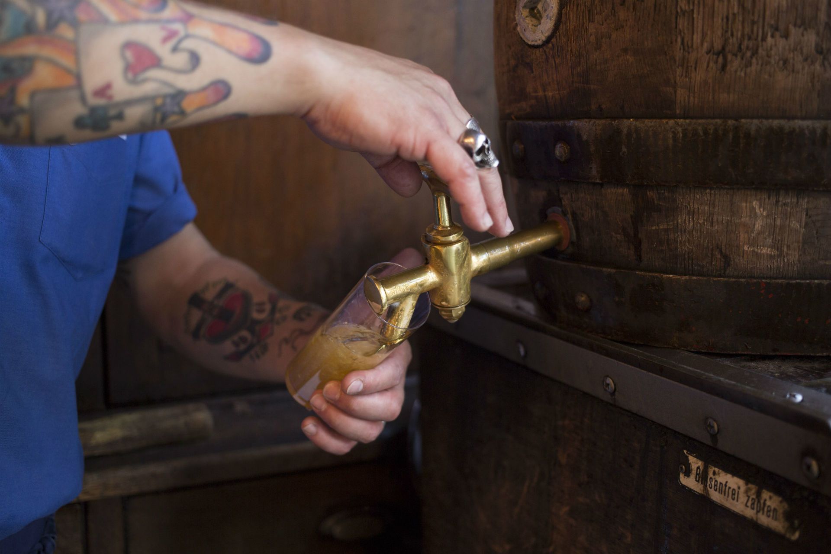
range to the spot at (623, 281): 36.1 inches
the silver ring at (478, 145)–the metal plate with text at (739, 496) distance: 12.6 inches
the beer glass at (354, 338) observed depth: 36.7 inches
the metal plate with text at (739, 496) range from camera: 32.3 inches
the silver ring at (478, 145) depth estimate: 32.1 inches
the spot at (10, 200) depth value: 39.1 inches
